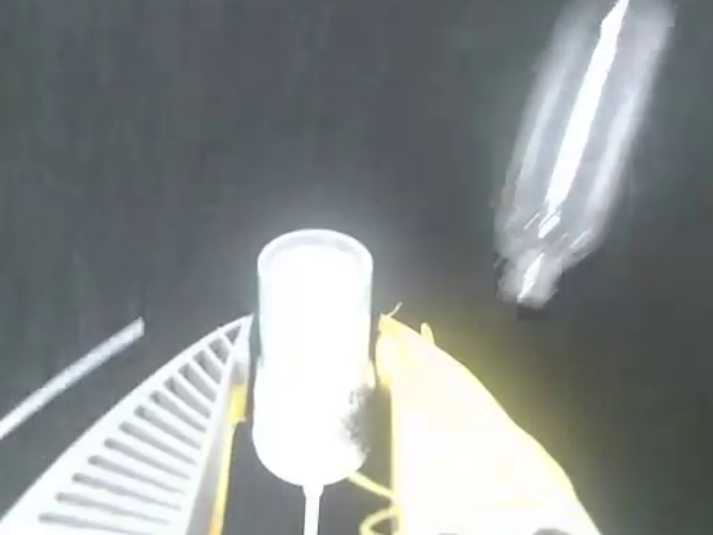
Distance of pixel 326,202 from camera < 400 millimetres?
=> Yes.
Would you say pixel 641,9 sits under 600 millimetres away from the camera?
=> Yes.
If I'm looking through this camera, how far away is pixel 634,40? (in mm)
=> 259 millimetres, roughly.
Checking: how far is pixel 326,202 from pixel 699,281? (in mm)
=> Close to 169 millimetres.
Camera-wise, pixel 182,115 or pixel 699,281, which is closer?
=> Going with pixel 182,115.
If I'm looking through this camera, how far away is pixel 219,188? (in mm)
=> It's roughly 248 millimetres from the lens.
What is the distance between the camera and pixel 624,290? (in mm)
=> About 281 millimetres from the camera.
